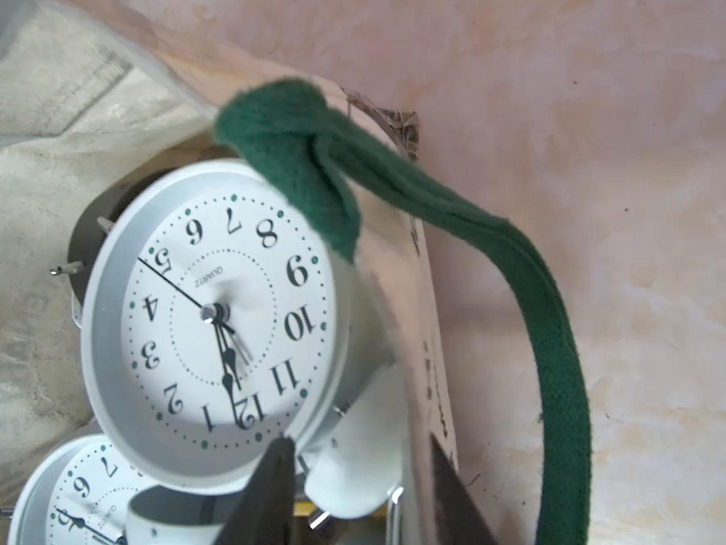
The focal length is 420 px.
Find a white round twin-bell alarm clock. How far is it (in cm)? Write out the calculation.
Position in the image: (235, 345)
Opposite edges: (110, 232), (327, 449)
Span in the image = sqrt((327 - 110)^2 + (449 - 232)^2) = 307 px
Actual span: about 10.8 cm
Depth = focal length * actual span / span in the image = 420 * 10.8 / 307 = 14.8 cm
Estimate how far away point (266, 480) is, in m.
0.079
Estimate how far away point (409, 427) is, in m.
0.082
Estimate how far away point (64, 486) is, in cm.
19.3
